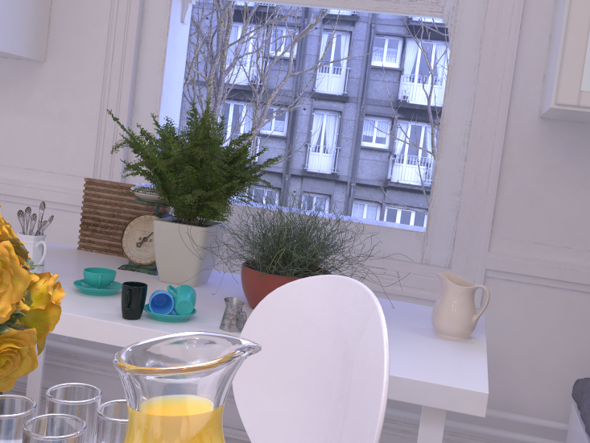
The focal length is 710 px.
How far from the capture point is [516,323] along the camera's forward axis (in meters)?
2.34

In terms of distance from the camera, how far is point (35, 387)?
243 cm

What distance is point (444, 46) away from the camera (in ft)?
18.2

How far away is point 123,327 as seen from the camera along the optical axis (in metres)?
1.57

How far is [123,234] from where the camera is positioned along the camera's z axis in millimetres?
2169

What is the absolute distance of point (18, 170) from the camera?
9.05ft

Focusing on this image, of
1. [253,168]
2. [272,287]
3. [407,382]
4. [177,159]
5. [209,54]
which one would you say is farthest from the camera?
[209,54]

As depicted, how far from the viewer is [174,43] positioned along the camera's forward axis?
2.67m

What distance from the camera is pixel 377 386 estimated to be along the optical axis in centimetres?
101

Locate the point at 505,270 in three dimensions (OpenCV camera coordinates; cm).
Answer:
(69, 16, 232)

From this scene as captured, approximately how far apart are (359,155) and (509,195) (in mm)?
3509

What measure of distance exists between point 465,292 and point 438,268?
639mm

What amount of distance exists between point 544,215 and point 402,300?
1.81ft

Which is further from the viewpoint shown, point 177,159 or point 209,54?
point 209,54

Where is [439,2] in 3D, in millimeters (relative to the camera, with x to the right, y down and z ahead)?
(508, -769, 2458)

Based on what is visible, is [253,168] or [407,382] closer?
[407,382]

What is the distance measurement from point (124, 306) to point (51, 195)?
126 cm

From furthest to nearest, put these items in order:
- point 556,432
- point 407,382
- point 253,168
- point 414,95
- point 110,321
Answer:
1. point 414,95
2. point 556,432
3. point 253,168
4. point 110,321
5. point 407,382

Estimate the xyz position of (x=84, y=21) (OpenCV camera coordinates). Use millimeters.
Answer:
(-777, -739, 2650)

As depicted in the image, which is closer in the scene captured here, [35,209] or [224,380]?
[224,380]

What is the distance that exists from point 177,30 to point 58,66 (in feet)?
1.52

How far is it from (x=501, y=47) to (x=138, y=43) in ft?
4.26

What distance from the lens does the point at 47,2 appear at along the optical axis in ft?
8.71
